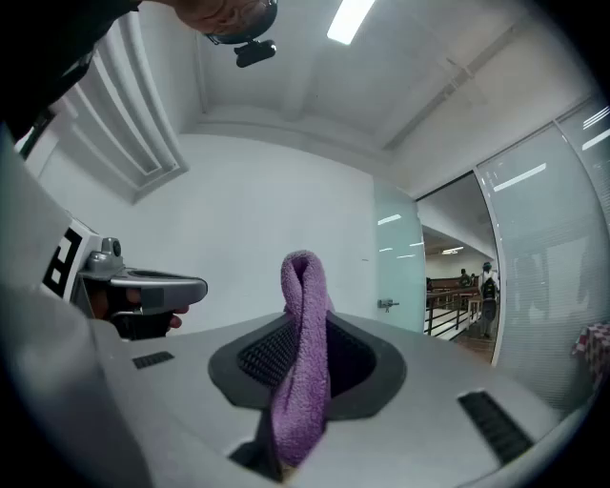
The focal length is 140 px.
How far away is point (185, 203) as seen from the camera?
3.200ft

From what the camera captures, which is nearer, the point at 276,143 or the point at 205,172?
the point at 205,172

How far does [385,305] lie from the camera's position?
109.7 cm

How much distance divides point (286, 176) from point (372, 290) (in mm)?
1367

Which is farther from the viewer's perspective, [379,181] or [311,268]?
[379,181]

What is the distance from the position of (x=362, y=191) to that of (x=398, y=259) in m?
0.876

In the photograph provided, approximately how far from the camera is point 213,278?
0.934 m

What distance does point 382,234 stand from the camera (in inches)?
57.58

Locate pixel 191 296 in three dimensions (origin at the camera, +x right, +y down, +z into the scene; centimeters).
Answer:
(-12.3, 5.8, 12.2)

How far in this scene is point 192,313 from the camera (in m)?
0.827

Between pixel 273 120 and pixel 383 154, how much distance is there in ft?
5.600

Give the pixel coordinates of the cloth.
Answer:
(303, 363)

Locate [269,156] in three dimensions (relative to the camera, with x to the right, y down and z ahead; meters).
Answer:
(-0.385, -0.851, 1.283)

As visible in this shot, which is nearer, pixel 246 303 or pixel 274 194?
pixel 246 303

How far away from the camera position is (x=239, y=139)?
1241mm

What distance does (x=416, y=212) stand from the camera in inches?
68.11

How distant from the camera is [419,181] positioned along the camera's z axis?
1.571 metres

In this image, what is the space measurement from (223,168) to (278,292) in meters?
1.207
